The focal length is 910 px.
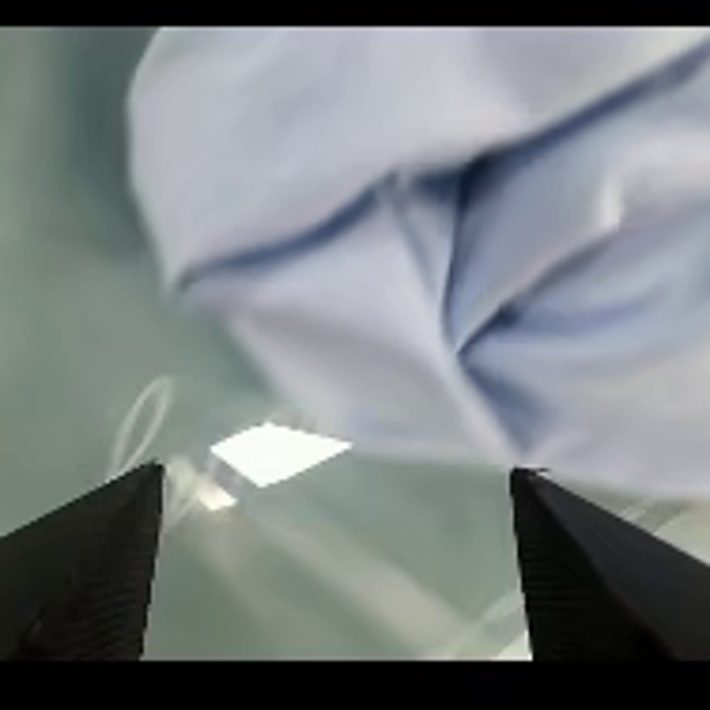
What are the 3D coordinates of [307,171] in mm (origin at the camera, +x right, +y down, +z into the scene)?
(-12, -45, 223)

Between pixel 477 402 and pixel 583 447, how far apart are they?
0.065 metres

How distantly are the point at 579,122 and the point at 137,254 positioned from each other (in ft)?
0.481

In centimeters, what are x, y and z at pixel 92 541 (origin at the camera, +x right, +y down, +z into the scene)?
(-2.6, 1.9, 9.1)

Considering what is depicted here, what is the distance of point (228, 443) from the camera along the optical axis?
9.05 inches

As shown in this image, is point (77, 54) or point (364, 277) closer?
point (77, 54)

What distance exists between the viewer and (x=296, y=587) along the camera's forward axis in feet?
0.843

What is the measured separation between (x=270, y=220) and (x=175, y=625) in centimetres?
10.6

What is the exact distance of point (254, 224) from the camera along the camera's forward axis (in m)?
0.218

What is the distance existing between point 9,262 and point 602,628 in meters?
0.145

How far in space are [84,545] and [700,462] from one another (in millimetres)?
339

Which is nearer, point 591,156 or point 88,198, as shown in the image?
point 88,198

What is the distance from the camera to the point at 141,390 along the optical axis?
0.211 m

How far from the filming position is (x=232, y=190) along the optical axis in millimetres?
212

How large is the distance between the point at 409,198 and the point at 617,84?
0.087m

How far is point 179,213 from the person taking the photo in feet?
0.673

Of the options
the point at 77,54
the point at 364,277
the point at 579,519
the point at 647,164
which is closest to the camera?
the point at 579,519

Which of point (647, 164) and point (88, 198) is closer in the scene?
point (88, 198)

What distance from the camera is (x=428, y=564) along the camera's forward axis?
29.1cm

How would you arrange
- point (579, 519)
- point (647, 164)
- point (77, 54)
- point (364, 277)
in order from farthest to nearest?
1. point (647, 164)
2. point (364, 277)
3. point (77, 54)
4. point (579, 519)

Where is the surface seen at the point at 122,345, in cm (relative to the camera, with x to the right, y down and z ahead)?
(-5.2, -0.2, 20.5)

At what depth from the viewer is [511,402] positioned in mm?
294

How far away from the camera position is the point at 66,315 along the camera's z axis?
0.640 feet
